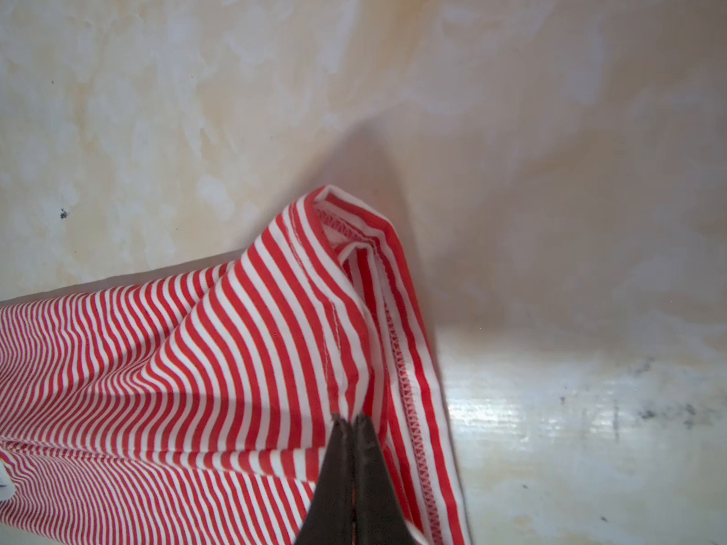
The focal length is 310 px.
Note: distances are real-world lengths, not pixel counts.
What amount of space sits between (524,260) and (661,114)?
0.169 ft

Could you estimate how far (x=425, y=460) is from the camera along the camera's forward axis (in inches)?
5.09

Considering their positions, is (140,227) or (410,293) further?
(140,227)

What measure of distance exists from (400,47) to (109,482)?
0.327m

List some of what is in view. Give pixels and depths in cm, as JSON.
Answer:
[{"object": "striped cloth", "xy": [164, 379], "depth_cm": 18.1}]

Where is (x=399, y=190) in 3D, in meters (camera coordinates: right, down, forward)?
(0.013, -0.030, 0.118)

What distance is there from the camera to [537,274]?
0.349 ft

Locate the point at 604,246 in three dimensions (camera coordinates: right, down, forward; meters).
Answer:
(0.076, -0.008, 0.098)

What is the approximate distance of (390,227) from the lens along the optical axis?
4.64 inches

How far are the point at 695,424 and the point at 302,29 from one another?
0.612ft

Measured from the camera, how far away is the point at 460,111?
0.346 ft

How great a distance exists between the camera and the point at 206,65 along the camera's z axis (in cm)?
13.9

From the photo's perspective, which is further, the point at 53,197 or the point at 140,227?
the point at 53,197

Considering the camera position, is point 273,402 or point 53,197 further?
point 53,197

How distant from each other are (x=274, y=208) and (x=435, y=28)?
90mm

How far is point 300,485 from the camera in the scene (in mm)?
153

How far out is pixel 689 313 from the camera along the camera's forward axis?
0.094 meters

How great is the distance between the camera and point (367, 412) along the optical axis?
0.112 m
